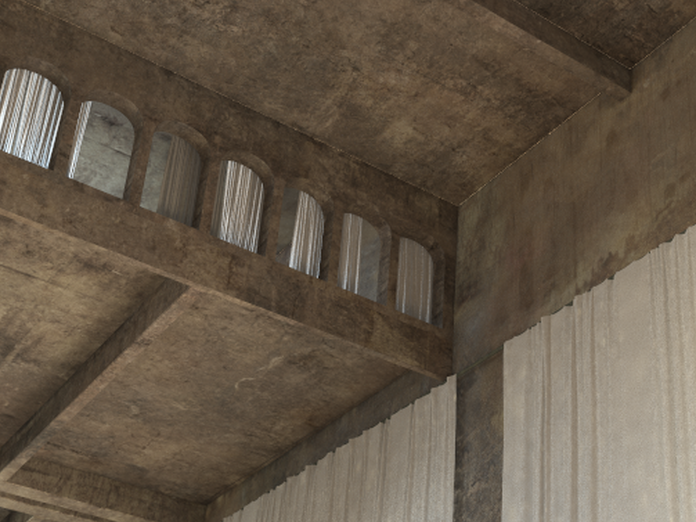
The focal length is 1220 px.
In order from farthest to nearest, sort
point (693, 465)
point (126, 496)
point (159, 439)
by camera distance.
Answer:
point (126, 496), point (159, 439), point (693, 465)

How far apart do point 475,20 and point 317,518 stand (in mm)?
7244

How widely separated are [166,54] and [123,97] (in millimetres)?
801

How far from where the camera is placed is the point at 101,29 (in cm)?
1488

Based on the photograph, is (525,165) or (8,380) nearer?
(525,165)

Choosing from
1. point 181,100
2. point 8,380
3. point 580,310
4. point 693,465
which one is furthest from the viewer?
point 8,380

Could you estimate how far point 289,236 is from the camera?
21676 millimetres

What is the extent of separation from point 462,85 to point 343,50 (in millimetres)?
1514

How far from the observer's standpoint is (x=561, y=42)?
1404 centimetres

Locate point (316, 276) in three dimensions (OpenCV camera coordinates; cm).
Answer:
(-40, 20, 1558)

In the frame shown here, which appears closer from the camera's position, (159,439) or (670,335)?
(670,335)

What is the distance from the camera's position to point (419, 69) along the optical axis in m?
14.9

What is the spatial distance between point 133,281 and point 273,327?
6.18 feet

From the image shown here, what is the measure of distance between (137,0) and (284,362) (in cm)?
508

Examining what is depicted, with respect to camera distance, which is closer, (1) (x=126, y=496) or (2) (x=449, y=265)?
(2) (x=449, y=265)

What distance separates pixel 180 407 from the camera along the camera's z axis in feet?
59.3

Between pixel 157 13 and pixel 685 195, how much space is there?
6386 millimetres

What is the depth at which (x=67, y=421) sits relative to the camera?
17.5m

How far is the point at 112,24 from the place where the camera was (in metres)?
14.8

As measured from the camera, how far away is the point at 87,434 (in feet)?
62.6

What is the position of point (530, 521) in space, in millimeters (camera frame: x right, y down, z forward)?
(1964, 2800, 12818)

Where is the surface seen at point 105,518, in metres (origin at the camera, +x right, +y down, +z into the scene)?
(-4.08, 4.35, 20.54)

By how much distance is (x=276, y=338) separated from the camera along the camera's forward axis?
53.0 feet
